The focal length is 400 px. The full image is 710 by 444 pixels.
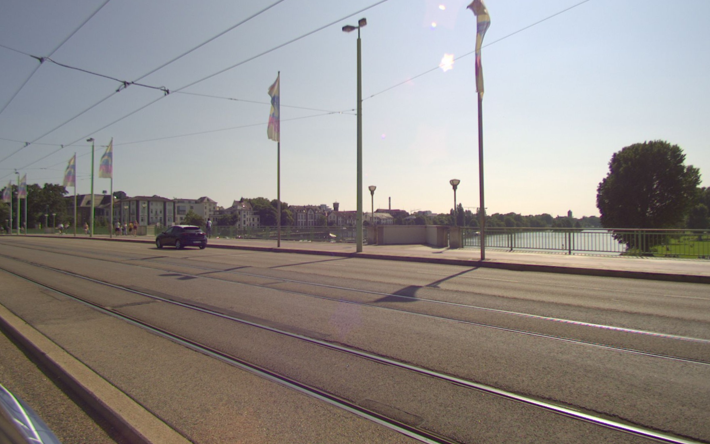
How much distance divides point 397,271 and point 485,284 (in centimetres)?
336

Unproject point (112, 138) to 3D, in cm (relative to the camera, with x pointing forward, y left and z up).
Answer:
(4009, 2473, 821)

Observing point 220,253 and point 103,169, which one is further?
point 103,169

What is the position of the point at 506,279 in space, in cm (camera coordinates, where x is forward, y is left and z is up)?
(1083, -401, -148)

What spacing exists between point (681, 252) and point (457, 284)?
10889 millimetres

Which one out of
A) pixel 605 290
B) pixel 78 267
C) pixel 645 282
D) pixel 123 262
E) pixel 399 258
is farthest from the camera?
pixel 399 258

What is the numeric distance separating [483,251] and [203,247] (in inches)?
616

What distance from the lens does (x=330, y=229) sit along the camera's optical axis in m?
26.6

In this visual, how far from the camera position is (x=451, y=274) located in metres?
12.0

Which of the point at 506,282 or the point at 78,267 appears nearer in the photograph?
the point at 506,282

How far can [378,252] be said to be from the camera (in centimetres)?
1891

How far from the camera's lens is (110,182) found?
3983 cm

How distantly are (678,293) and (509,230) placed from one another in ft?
34.4

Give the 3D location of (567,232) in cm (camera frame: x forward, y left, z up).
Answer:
(1766, -916, -45)

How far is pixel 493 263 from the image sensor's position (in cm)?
1440

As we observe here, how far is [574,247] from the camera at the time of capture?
17396 mm

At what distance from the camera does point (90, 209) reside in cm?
4371

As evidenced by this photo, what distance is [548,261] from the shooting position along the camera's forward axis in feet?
47.0

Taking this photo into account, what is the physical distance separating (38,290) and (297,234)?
2078cm

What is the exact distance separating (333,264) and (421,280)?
486cm

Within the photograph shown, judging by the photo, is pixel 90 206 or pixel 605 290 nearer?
pixel 605 290

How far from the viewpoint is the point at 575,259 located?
48.7ft

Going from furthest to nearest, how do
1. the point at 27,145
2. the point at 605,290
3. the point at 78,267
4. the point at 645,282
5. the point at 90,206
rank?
the point at 90,206, the point at 27,145, the point at 78,267, the point at 645,282, the point at 605,290
